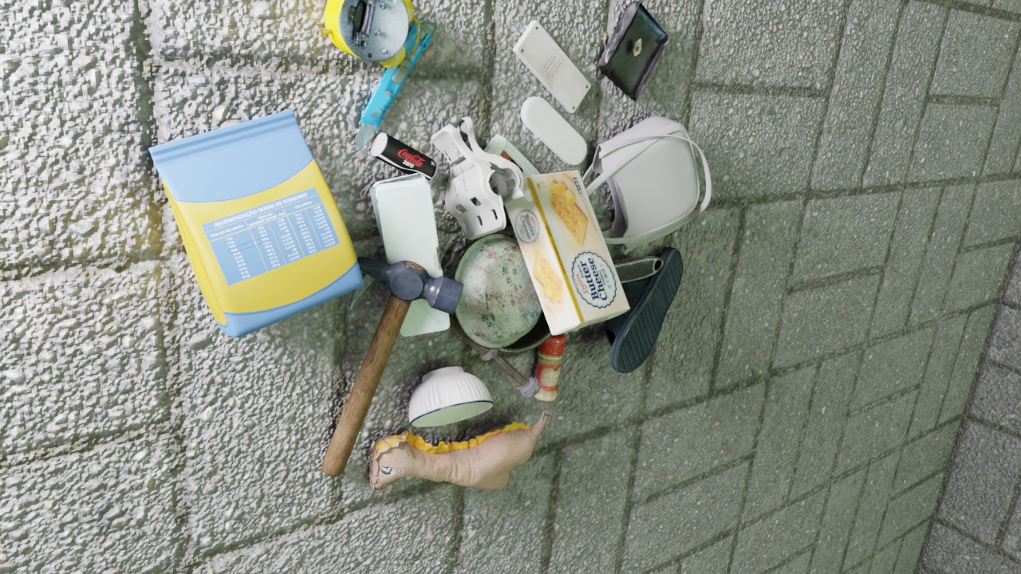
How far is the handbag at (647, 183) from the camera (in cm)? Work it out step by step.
Endpoints: (588, 192), (693, 140)
Actual size: about 17.9 cm
Size in the image = sqrt((693 - 588)^2 + (192 - 140)^2) = 117 px
Focal length: about 730 px
Depth = focal length * actual size / size in the image = 730 * 17.9 / 117 = 111.7 cm
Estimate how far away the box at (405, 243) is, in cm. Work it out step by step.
Endpoints: (396, 177), (428, 334)
Actual size: about 19.7 cm
Size in the image = sqrt((428 - 396)^2 + (334 - 177)^2) = 160 px
Depth = focal length * actual size / size in the image = 730 * 19.7 / 160 = 89.9 cm
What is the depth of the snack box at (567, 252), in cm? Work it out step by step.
Endpoints: (535, 174), (592, 324)
Actual size: about 21.4 cm
Size in the image = sqrt((592 - 535)^2 + (324 - 174)^2) = 160 px
Depth = focal length * actual size / size in the image = 730 * 21.4 / 160 = 97.6 cm
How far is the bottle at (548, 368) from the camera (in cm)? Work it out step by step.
Endpoints: (553, 335), (543, 401)
Actual size: about 10.5 cm
Size in the image = sqrt((553 - 543)^2 + (401 - 335)^2) = 67 px
Depth = focal length * actual size / size in the image = 730 * 10.5 / 67 = 114.4 cm
